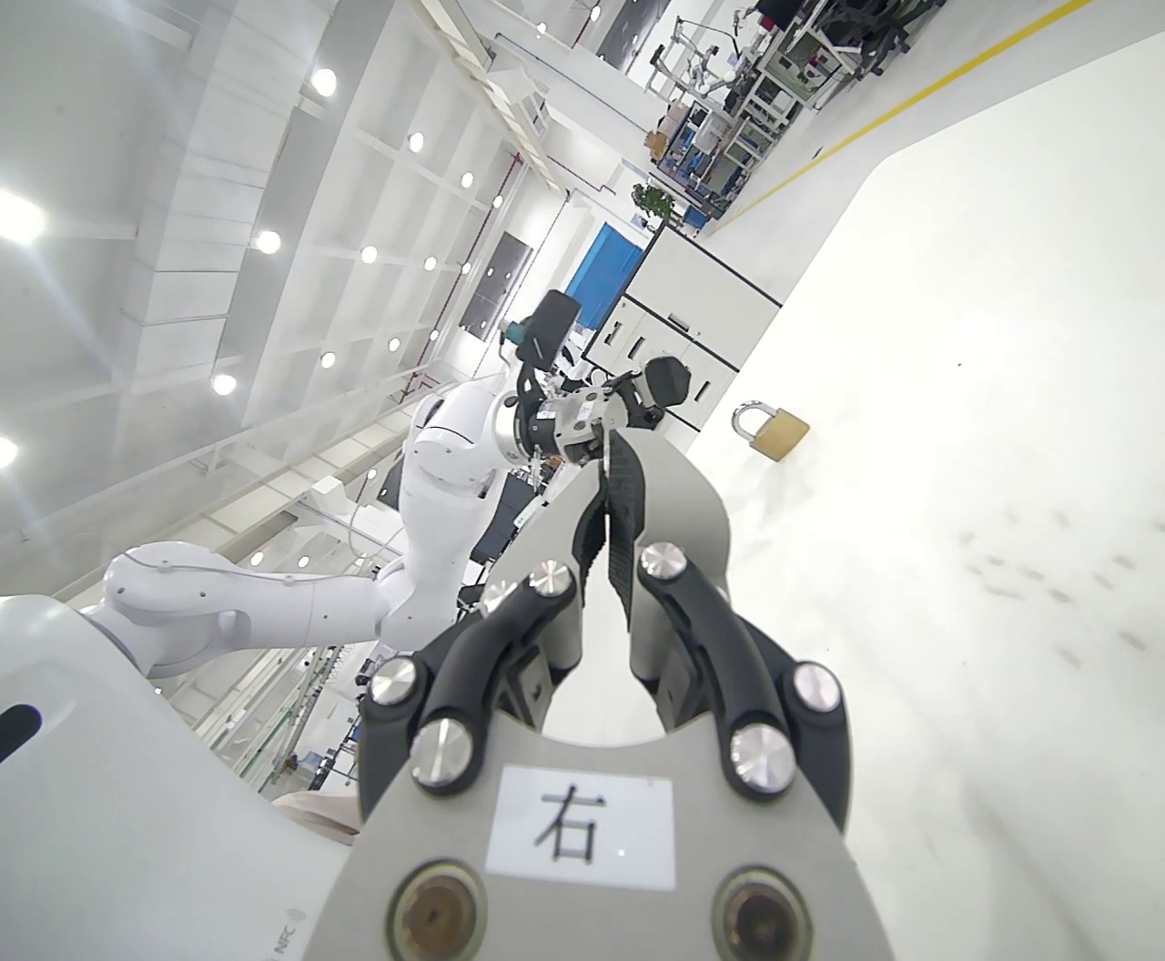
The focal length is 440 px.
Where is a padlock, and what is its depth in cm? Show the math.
Location: (783, 431)
Edges: (754, 449), (778, 408)
Span in pixels = sqrt((778 - 754)**2 + (449 - 408)**2) = 48 px
True span ~ 4.2 cm
Depth = focal length * true span / span in pixels = 440 * 4.2 / 48 = 38.5 cm
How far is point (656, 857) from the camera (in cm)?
4.8
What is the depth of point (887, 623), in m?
0.22
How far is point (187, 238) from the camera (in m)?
2.66
